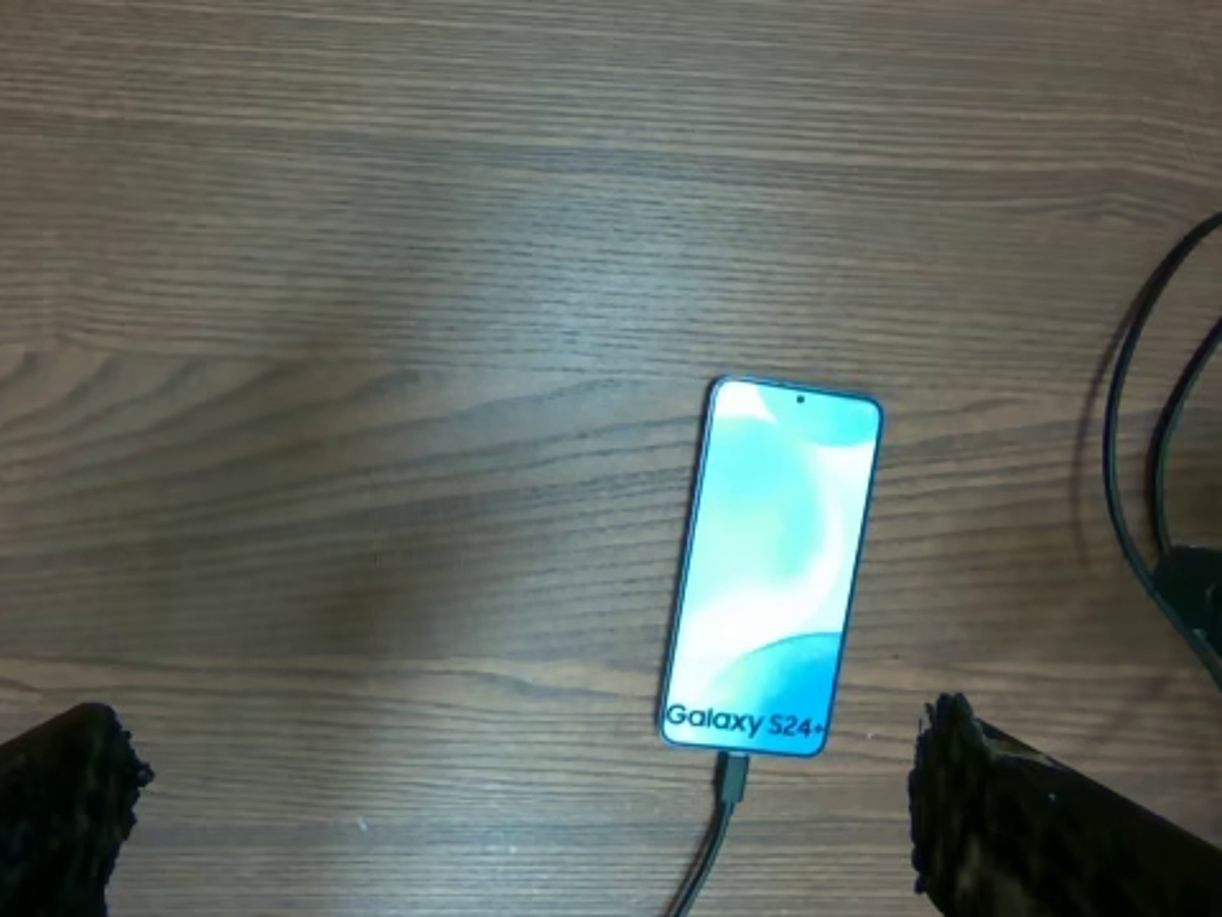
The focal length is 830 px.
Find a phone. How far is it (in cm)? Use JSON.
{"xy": [775, 566], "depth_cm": 34.9}
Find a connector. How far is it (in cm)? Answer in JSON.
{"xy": [729, 780], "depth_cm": 35.8}
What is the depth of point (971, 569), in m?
0.37
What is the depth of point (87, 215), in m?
0.32
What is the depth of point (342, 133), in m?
0.32
